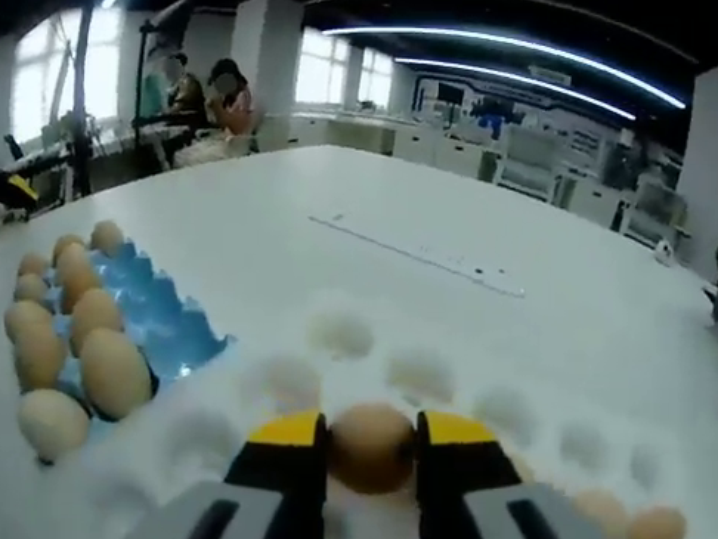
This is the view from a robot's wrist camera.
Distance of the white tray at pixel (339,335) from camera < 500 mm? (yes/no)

Yes

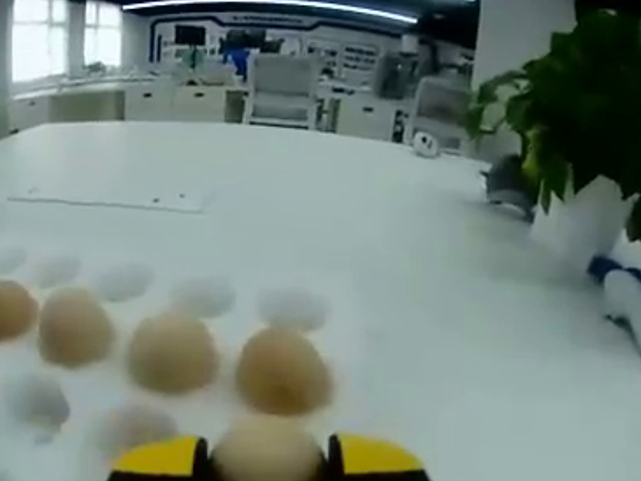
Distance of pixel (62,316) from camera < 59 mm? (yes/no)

No

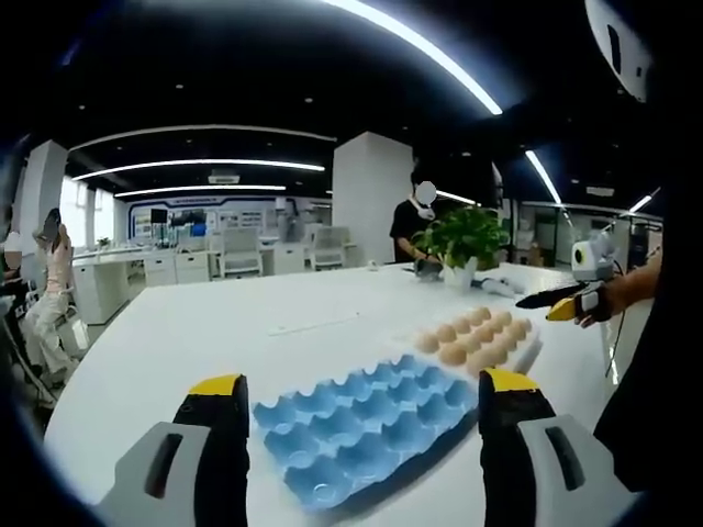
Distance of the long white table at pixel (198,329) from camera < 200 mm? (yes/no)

No

